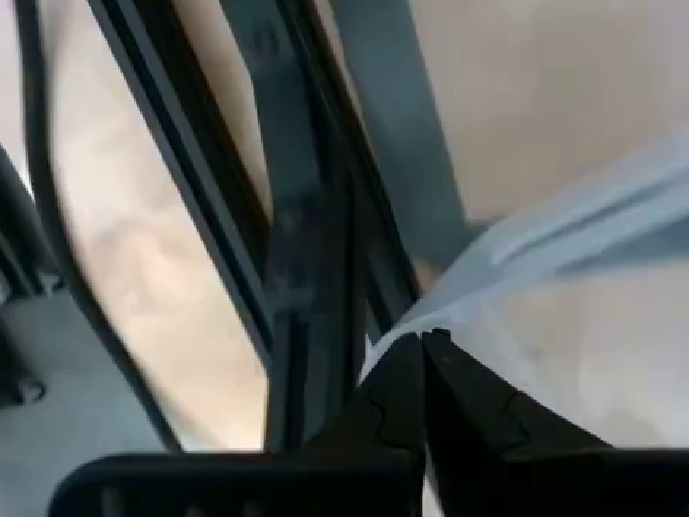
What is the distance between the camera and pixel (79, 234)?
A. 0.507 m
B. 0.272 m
B
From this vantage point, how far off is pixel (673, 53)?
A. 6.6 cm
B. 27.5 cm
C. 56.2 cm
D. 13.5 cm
D
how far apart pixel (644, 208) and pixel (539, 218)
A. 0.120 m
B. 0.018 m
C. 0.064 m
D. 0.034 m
D
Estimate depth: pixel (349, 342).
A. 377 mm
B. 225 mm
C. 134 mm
C
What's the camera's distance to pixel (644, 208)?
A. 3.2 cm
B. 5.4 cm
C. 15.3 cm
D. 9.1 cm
C
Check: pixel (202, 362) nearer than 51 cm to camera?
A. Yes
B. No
A
